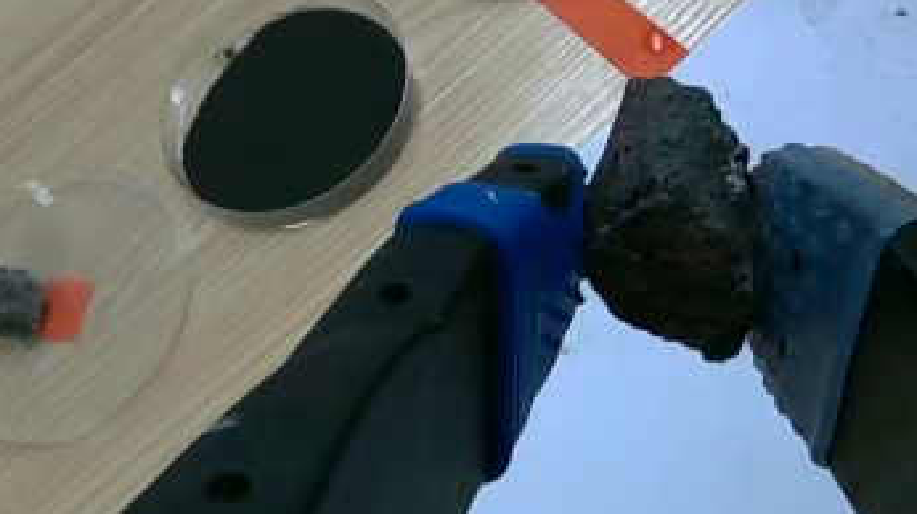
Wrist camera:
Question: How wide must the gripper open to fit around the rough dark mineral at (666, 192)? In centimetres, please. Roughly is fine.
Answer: 2 centimetres

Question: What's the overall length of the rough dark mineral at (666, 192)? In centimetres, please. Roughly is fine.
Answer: 4 centimetres

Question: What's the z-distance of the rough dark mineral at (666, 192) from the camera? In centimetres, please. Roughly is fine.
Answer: 13 centimetres

